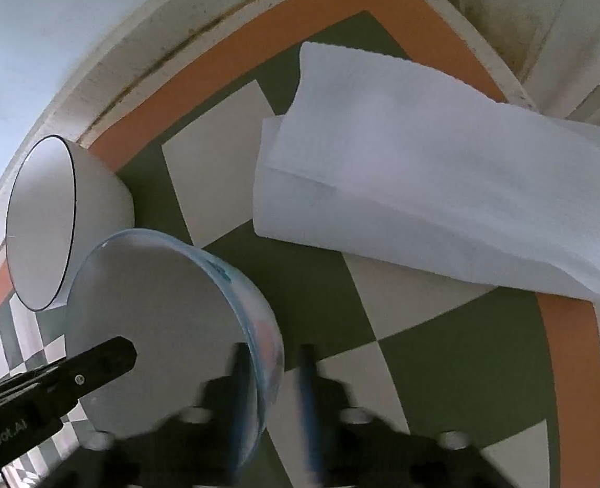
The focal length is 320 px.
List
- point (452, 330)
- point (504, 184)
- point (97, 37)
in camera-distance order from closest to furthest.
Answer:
1. point (504, 184)
2. point (452, 330)
3. point (97, 37)

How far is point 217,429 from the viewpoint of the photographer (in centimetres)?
6.8

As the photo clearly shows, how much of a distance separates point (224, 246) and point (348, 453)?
0.124 meters

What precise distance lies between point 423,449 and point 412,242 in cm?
8.3

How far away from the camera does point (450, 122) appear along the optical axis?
11.2cm

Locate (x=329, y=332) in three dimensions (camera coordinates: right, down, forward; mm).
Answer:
(14, 41, 146)

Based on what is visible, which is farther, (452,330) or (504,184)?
(452,330)

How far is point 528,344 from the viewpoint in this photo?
0.380 feet

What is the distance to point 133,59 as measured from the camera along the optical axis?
0.586 feet

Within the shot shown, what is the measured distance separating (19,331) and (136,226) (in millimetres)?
241

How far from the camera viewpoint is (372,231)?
13.2 cm

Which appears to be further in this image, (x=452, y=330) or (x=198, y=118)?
(x=198, y=118)

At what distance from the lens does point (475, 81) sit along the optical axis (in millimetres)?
130

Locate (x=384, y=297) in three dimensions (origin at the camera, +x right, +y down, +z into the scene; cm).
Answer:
(3.8, 2.3, 13.9)

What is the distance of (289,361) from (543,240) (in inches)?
5.09

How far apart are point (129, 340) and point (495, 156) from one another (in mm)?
182

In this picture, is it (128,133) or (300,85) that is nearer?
(300,85)

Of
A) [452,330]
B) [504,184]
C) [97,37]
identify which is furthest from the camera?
[97,37]

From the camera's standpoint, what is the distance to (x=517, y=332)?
0.388 feet

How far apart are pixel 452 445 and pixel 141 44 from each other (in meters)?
0.257

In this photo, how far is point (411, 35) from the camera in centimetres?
13.9

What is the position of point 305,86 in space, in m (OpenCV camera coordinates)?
(0.003, -0.071, 0.133)

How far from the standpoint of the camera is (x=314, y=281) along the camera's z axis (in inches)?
5.90
